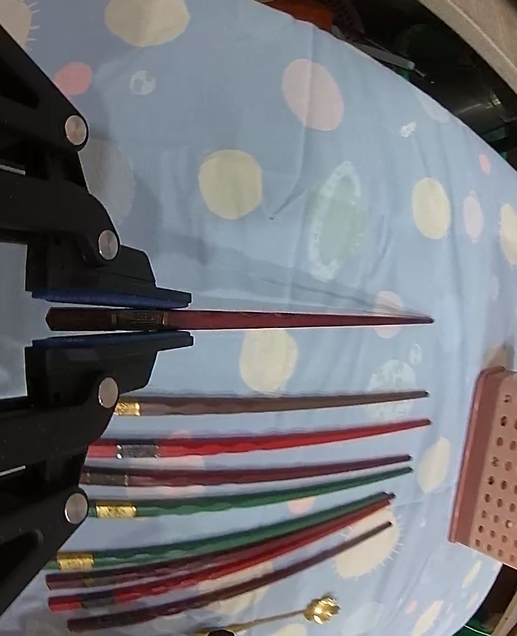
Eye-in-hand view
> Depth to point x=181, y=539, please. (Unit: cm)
17.5 cm.
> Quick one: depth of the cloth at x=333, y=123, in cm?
20.1 cm.
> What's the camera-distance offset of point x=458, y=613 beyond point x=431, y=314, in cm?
11.7 cm.
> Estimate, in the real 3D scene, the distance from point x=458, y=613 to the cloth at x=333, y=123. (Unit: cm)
63.2 cm.
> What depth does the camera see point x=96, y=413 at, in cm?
6.9 cm.
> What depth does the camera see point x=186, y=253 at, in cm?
16.9 cm.
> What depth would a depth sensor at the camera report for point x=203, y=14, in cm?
15.8 cm.
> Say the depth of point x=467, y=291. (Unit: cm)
27.1 cm.
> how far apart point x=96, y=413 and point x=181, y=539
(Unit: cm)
14.6 cm.
